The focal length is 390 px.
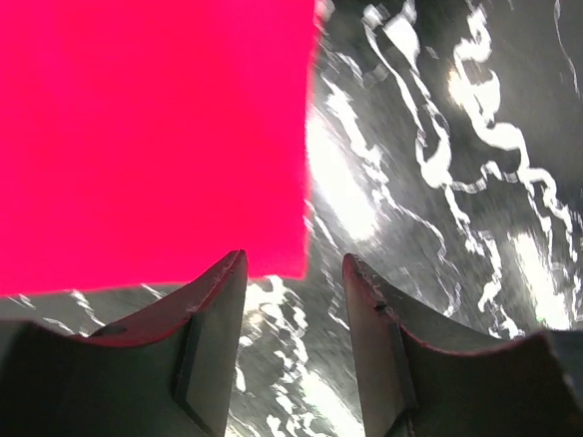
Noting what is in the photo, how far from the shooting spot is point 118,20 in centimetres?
16.6

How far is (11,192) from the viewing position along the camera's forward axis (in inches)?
7.01

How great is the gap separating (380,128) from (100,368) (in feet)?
0.644

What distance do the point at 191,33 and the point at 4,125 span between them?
9.2 centimetres

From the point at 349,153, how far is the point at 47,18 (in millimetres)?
154

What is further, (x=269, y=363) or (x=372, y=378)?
(x=269, y=363)

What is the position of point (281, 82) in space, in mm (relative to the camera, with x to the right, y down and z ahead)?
(-5, -62, 178)

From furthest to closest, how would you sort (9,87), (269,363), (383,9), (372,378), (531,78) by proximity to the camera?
1. (269,363)
2. (531,78)
3. (383,9)
4. (9,87)
5. (372,378)

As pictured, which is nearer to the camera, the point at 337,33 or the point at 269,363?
the point at 337,33

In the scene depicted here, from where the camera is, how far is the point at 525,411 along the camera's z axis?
3.9 cm

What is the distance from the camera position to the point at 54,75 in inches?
6.66

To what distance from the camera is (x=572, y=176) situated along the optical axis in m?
0.243

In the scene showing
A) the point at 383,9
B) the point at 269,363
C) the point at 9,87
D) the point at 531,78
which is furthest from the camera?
the point at 269,363

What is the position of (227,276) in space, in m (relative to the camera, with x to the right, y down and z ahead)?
(-0.019, 0.017, 0.116)

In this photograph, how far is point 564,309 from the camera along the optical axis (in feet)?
0.913

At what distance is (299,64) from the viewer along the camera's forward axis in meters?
0.177

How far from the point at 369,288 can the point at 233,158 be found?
0.104 metres

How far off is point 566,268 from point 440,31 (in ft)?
0.614

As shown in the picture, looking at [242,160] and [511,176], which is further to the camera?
[511,176]

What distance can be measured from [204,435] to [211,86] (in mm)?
139

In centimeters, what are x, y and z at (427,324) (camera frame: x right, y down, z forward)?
(2.9, 2.3, 8.2)

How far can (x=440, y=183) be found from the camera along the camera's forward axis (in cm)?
23.2

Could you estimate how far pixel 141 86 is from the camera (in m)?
0.173
